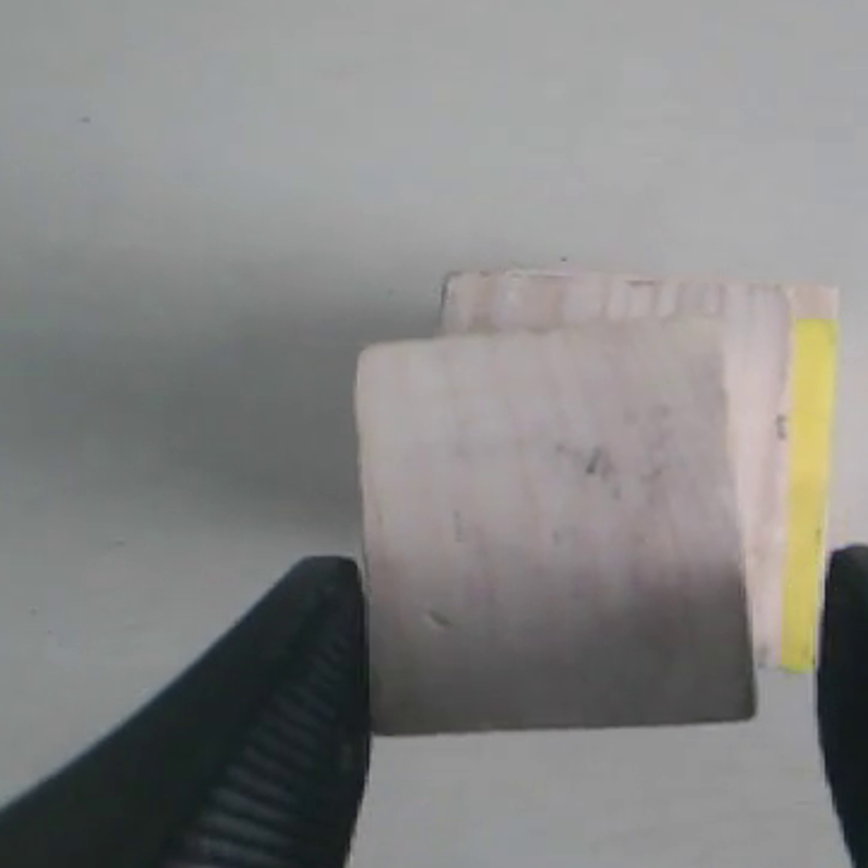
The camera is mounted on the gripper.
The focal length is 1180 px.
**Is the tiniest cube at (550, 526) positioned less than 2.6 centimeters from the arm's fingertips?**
yes

